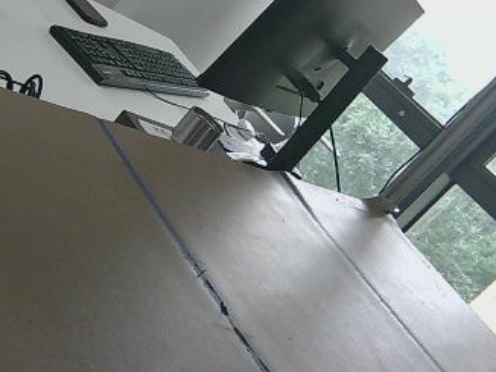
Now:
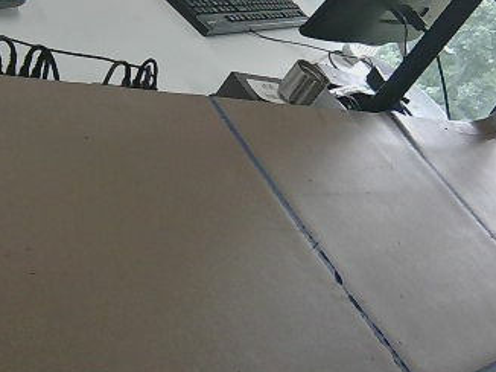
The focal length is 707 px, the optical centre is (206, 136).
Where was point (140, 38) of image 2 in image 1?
[29, 71]
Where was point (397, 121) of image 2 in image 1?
[290, 182]
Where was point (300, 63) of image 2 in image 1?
[196, 110]
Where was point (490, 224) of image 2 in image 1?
[380, 289]
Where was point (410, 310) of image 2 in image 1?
[298, 352]
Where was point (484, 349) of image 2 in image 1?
out of view
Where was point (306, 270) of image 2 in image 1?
[189, 295]
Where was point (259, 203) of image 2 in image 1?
[142, 222]
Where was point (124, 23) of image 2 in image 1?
[12, 54]
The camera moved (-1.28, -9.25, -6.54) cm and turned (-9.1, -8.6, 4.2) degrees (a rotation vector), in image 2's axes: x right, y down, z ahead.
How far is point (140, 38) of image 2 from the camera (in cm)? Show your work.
Same point in image 1: (29, 71)
Lens distortion: small
Corrected for the turn = (29, 71) rotated by (9.1, 8.6, -4.2) degrees = (127, -32)
Parallax in y = -32 - 38 = -70 px
Pixels from centre = -32 - 136 = -168 px
Depth = (focal length · move down - pixels from centre · move ahead) / parallax = (707 · (-9.25) - (-168) · (-6.54)) / (-70) = (-6539.75 - 1098.72) / (-70) = -7638.47 / (-70) = 109.1 cm
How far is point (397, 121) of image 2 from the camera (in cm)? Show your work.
Same point in image 1: (290, 182)
Lens distortion: small
Corrected for the turn = (290, 182) rotated by (9.1, 8.6, -4.2) degrees = (400, 59)
Parallax in y = 59 - 121 = -62 px
Pixels from centre = 59 - 136 = -77 px
Depth = (focal length · move down - pixels from centre · move ahead) / parallax = (707 · (-9.25) - (-77) · (-6.54)) / (-62) = (-6539.75 - 503.58) / (-62) = -7043.33 / (-62) = 113.6 cm
